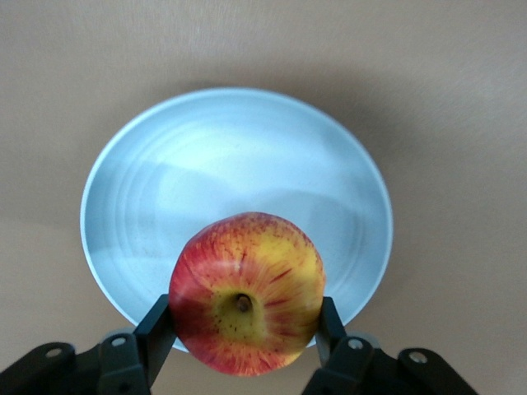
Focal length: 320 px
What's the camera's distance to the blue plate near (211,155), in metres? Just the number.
0.202
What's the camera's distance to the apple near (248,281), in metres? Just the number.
0.128
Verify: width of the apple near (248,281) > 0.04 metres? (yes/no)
Yes.
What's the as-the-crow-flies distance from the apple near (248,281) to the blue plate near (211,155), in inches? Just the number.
3.9
